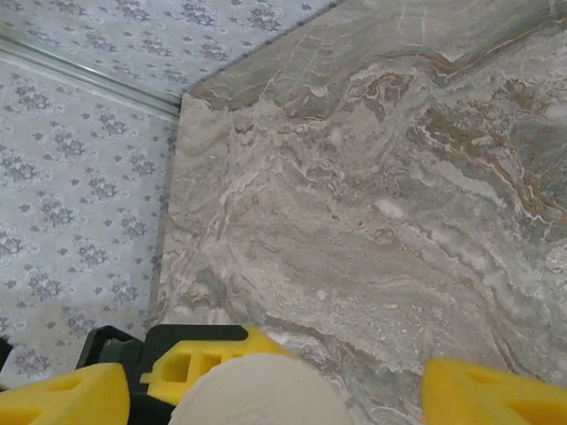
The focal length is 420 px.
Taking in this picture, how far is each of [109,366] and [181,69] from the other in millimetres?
671

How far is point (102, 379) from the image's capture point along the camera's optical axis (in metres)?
0.080

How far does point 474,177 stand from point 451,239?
2.09 inches

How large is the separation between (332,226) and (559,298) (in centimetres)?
21.1

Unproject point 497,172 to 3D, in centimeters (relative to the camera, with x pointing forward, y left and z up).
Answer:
(32.8, -16.6, 3.1)

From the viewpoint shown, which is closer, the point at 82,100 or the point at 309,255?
the point at 309,255

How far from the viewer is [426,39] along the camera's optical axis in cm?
40.0

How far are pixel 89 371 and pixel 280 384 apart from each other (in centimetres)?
4.0

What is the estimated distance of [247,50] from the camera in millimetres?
616

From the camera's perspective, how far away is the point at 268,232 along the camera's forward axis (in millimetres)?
511

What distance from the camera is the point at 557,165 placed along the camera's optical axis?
0.981 ft

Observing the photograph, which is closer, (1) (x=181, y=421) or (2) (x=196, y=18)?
(1) (x=181, y=421)

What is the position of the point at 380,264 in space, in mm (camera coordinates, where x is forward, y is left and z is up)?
(389, -90, -48)

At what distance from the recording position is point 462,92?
1.188 ft

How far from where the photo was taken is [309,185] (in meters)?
0.477

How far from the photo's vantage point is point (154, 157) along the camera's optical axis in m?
0.781

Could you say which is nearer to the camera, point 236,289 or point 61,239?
point 236,289

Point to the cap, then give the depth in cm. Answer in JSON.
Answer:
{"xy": [260, 420], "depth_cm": 8.6}
